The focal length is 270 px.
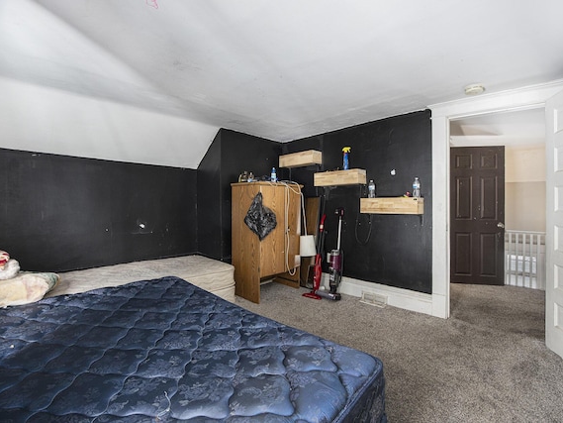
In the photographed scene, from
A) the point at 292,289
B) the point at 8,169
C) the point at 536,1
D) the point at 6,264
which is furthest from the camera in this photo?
the point at 292,289

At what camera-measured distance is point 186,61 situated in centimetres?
203

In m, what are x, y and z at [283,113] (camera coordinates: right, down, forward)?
(0.03, -1.15, 3.14)

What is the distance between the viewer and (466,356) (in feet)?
6.86

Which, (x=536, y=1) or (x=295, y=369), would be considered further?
(x=536, y=1)

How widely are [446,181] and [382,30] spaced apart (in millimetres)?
1836

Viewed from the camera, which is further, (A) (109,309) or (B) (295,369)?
(A) (109,309)

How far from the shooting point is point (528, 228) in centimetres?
454

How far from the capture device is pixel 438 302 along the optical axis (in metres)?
2.84

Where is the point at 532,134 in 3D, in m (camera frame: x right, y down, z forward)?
(3.71, -1.14, 3.79)

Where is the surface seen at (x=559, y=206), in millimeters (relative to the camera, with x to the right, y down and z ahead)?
(2248, -39, 2069)

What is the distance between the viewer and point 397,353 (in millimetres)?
2159

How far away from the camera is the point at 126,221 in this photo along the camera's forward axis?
360 centimetres

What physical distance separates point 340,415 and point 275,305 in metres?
2.49

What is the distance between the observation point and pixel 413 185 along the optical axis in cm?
302

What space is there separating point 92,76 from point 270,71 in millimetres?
1464

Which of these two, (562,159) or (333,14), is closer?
(333,14)

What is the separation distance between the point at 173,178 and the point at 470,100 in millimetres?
3817

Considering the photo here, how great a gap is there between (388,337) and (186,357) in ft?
6.41

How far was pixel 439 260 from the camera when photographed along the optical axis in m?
2.85

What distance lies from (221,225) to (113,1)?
8.68 ft

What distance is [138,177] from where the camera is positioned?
12.1 feet

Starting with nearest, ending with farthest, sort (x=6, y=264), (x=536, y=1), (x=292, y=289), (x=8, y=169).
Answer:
(x=536, y=1) < (x=6, y=264) < (x=8, y=169) < (x=292, y=289)
